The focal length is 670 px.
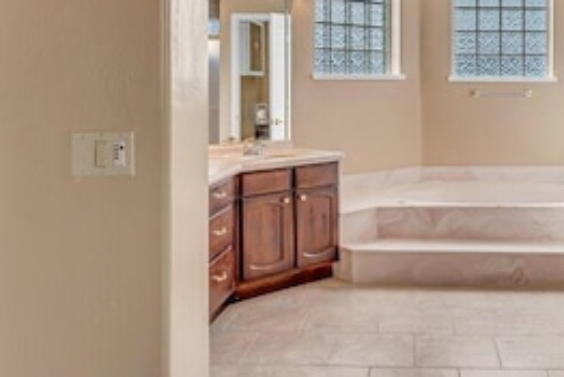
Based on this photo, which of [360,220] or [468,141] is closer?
[360,220]

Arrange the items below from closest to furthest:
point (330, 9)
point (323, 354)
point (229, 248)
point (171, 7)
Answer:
point (171, 7), point (323, 354), point (229, 248), point (330, 9)

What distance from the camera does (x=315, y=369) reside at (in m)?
3.32

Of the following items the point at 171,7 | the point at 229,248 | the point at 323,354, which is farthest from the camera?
the point at 229,248

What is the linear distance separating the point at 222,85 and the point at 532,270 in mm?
2424

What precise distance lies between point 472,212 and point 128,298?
3217 mm

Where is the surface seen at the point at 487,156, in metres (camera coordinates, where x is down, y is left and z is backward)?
(-0.27, -1.80, -5.70)

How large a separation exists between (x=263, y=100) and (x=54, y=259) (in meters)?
3.07

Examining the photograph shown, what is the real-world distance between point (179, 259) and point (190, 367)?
0.34 metres

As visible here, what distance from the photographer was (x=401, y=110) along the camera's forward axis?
566cm

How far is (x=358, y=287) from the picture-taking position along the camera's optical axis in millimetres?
4505

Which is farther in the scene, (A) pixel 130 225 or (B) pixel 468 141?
(B) pixel 468 141

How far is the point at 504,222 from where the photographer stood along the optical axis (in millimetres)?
4588

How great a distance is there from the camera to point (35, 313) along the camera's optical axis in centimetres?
200

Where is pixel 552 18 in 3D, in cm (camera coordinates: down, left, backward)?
(-148, -236, -544)

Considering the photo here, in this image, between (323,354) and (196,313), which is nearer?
(196,313)

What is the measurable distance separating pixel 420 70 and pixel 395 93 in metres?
0.35

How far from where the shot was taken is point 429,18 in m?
5.60

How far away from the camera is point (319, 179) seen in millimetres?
4545

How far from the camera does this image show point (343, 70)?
5365 millimetres

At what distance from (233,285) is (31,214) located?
2360mm

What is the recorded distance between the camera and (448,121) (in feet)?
18.8

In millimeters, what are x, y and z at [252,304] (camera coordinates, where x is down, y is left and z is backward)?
(685, 147, -4305)
